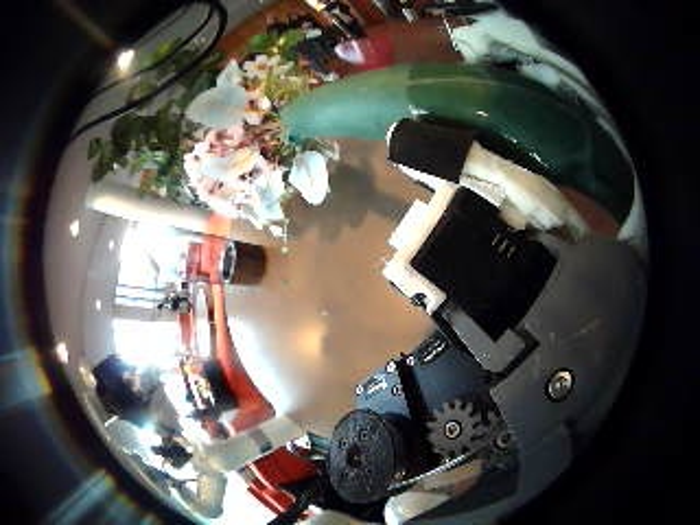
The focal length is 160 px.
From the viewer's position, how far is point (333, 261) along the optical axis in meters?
0.292

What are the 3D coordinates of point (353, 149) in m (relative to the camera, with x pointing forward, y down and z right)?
(0.307, -0.225, 0.016)

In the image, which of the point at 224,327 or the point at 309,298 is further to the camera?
the point at 224,327

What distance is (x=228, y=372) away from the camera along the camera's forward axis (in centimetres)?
77.9

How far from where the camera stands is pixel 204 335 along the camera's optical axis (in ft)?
5.200

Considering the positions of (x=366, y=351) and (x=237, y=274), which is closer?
(x=366, y=351)

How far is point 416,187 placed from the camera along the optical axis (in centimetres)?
22.8

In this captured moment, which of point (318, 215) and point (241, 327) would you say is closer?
point (318, 215)

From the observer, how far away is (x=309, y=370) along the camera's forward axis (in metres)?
0.290

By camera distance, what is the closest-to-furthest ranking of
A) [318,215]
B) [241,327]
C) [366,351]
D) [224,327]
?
[366,351], [318,215], [241,327], [224,327]

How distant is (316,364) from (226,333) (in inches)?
37.10

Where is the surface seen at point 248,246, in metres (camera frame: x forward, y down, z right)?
(0.392, -0.032, -0.250)

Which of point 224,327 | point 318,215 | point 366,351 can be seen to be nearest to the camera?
point 366,351

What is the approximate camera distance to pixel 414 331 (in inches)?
8.03

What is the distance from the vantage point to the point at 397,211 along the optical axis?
0.242 meters

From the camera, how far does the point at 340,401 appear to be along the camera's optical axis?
0.802 ft

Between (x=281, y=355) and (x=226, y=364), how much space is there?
0.889 meters

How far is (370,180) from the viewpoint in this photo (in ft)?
0.900

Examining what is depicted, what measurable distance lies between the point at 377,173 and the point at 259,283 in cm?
38.6

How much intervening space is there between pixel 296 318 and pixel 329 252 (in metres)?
0.154

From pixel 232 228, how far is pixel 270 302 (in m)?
0.416

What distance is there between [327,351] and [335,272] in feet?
0.472

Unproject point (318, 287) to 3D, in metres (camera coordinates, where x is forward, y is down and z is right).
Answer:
(0.303, 0.054, -0.050)
